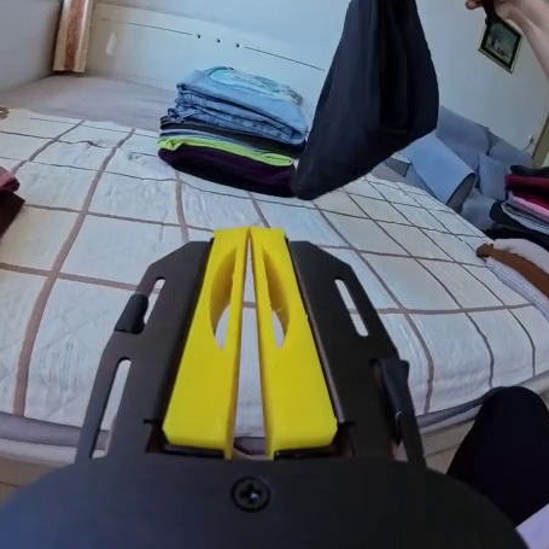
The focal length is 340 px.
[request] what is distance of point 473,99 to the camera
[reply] Around 264.6 centimeters.
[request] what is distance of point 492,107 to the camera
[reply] Around 275.3 centimeters.
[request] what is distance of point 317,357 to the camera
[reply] Around 8.3 centimeters.
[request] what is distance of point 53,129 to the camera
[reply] Around 80.0 centimeters.
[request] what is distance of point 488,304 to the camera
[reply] Around 69.7 centimeters.
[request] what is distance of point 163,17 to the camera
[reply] Around 173.1 centimeters.
